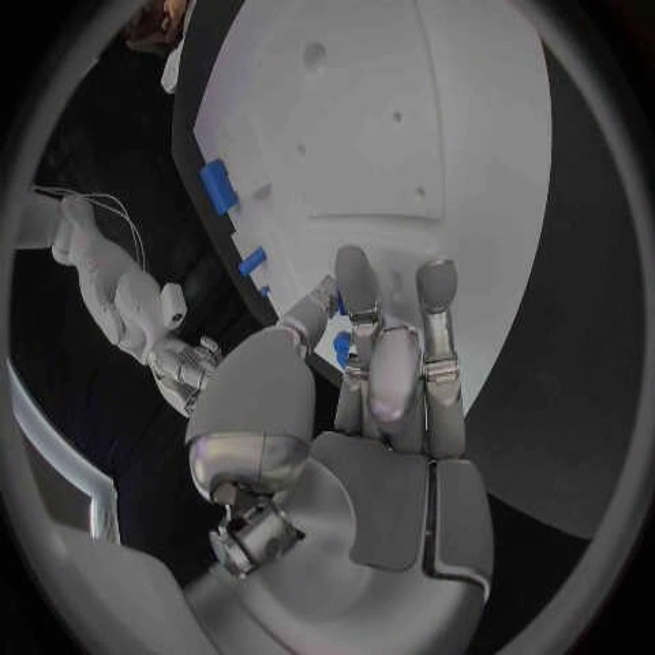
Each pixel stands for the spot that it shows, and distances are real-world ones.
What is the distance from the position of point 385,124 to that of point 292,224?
10.7cm

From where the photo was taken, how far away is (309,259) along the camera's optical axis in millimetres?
171

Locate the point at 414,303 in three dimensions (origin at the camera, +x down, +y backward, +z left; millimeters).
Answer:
(-14, -125, -60)

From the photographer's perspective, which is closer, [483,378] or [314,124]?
[314,124]

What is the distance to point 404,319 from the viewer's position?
13.7 cm

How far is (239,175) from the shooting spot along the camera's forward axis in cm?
16.0

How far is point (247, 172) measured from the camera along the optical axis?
0.15m

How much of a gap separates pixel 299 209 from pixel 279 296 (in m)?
0.14

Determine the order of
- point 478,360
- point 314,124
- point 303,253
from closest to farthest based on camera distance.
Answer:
point 314,124 < point 478,360 < point 303,253

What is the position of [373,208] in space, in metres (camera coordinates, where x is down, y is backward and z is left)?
(-0.057, -0.099, -0.025)

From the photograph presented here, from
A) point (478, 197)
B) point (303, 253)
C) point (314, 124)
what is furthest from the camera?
point (303, 253)

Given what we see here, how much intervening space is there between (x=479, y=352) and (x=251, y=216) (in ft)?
0.82

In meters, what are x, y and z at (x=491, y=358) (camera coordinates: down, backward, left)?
(0.018, -0.106, -0.119)

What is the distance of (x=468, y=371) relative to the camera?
12.6 centimetres

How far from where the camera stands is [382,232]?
0.11 m

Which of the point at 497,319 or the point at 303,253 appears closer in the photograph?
the point at 497,319

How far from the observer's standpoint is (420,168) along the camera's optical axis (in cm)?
7.1

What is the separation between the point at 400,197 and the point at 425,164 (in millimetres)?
20

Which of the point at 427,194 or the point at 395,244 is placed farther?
the point at 395,244

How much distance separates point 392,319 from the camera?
145 mm

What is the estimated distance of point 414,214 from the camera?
0.09 meters

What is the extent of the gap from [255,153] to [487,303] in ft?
0.66

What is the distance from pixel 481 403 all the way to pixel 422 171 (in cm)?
16.1
